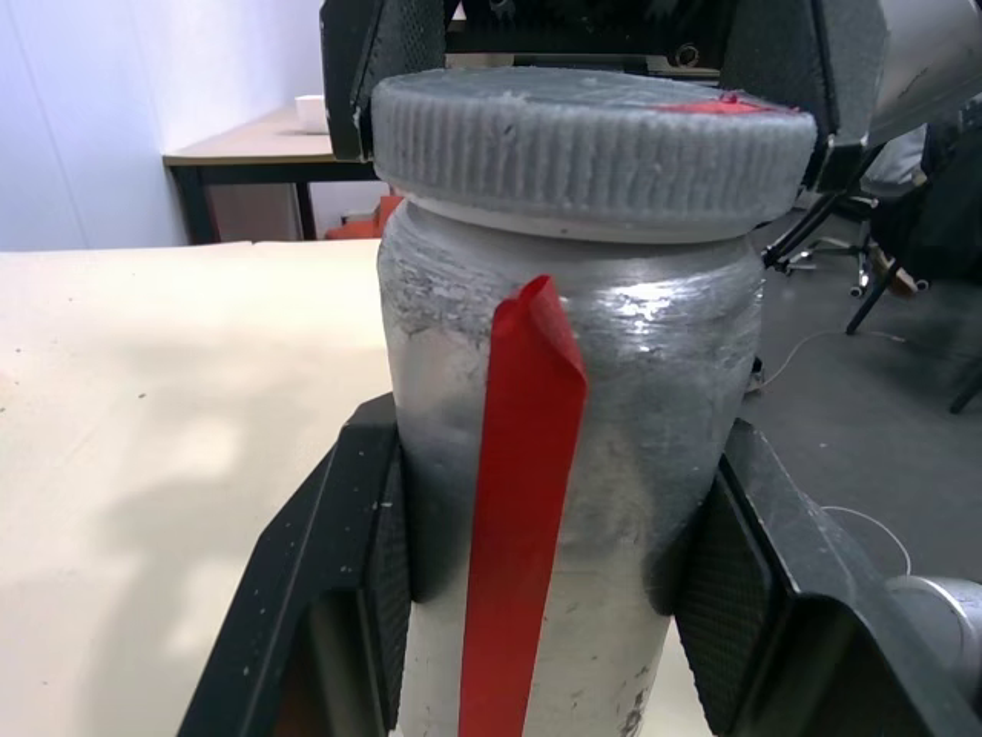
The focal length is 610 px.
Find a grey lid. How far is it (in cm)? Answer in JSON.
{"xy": [738, 169], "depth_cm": 5.6}
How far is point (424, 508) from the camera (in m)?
0.073
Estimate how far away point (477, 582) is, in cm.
6.8
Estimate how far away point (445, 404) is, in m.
0.064
